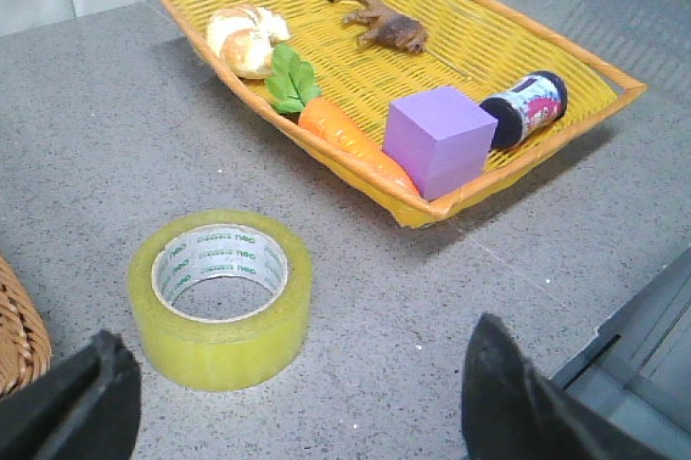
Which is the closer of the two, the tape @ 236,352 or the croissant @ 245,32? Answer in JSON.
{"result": "tape"}

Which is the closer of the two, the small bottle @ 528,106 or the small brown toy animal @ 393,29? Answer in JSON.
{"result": "small bottle"}

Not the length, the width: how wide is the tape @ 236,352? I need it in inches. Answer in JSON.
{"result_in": 4.0}

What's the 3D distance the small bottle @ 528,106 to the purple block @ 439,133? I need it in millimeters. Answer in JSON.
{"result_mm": 119}

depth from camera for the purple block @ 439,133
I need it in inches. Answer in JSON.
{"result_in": 17.1}

